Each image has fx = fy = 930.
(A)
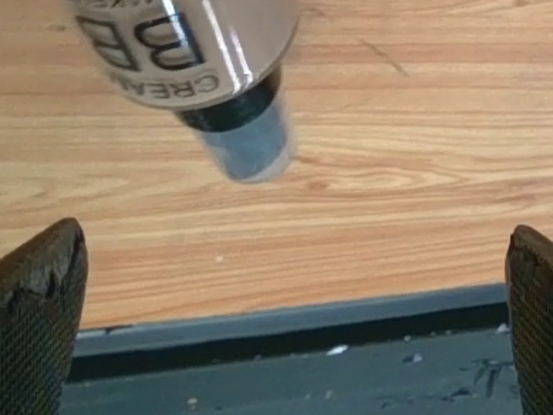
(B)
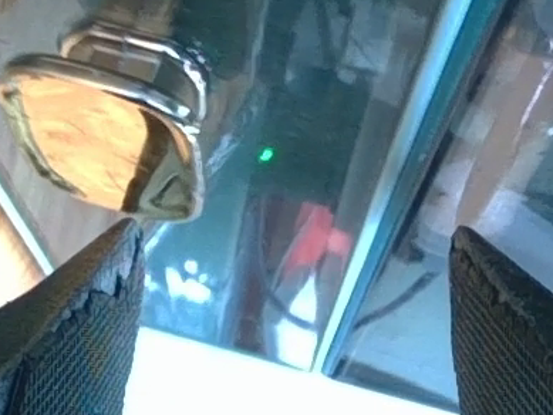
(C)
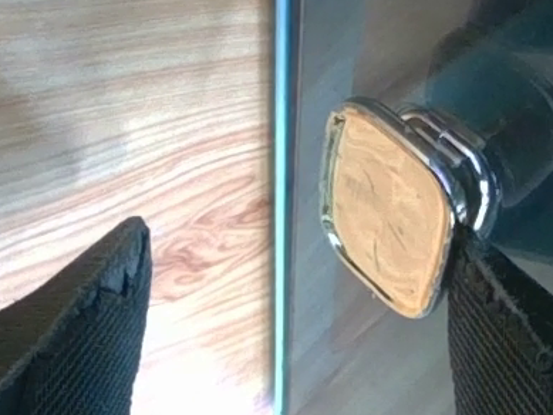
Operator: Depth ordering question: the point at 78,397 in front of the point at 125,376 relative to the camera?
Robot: yes
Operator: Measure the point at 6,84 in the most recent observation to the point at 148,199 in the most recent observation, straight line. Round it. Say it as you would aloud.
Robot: two inches
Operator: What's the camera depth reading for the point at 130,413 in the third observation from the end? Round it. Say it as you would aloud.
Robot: fourteen inches
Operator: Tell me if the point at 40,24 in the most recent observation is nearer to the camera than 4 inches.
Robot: no
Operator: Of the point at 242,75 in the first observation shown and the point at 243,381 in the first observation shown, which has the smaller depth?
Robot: the point at 242,75 in the first observation shown
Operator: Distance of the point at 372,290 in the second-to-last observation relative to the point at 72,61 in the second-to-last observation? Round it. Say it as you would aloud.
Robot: four inches
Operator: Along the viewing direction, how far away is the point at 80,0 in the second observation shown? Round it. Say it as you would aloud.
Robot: five inches
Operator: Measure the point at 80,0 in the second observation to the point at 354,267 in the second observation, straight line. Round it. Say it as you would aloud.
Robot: three inches
